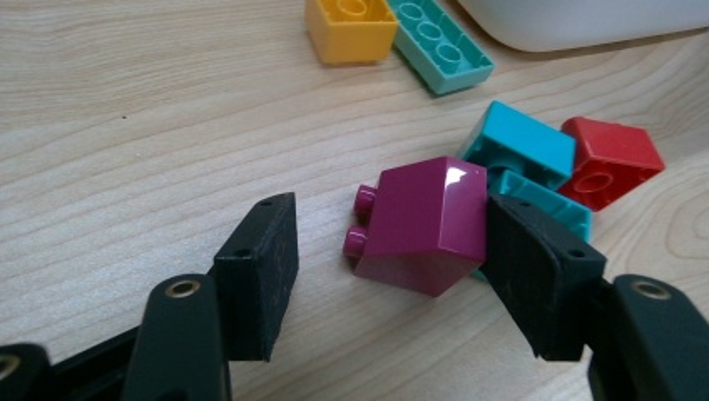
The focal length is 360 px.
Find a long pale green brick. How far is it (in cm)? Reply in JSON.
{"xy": [438, 45], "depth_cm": 16.8}
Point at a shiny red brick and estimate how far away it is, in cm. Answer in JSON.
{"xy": [611, 157], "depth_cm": 12.4}
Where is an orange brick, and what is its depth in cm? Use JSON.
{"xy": [350, 29], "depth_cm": 14.6}
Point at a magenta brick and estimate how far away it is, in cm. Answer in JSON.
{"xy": [423, 224], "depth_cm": 8.6}
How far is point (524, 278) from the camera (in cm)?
7.6
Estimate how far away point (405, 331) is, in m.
0.110
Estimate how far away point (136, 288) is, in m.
0.101
